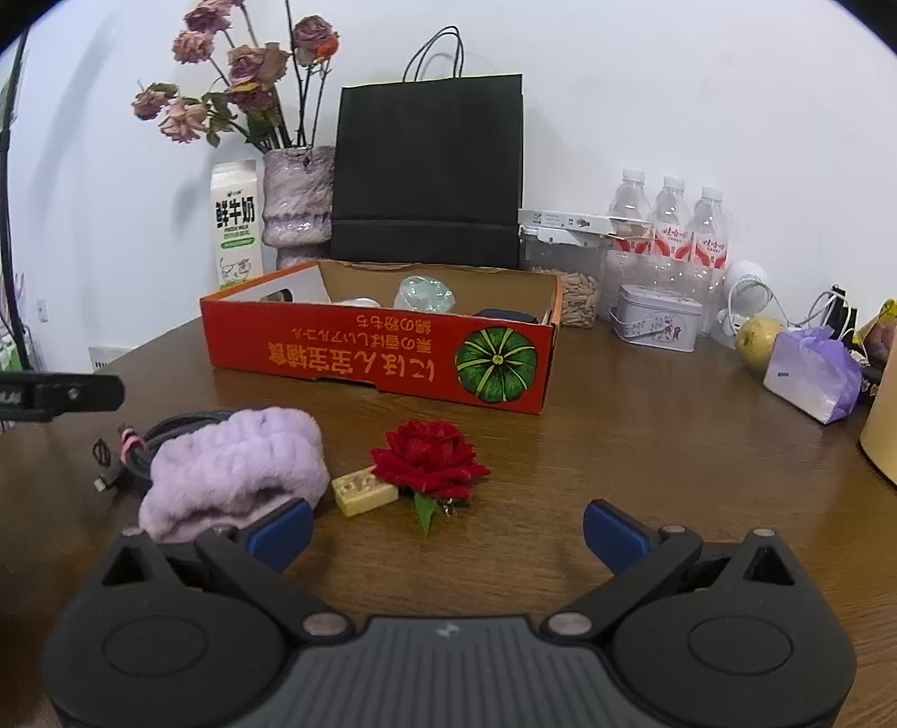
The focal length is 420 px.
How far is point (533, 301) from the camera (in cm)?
48.3
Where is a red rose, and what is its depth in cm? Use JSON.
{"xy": [431, 458], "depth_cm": 20.5}
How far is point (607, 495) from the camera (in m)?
0.226
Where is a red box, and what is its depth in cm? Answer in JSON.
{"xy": [281, 322], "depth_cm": 32.3}
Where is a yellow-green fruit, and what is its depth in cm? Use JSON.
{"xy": [755, 340], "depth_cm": 39.5}
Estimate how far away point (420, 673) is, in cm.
4.6
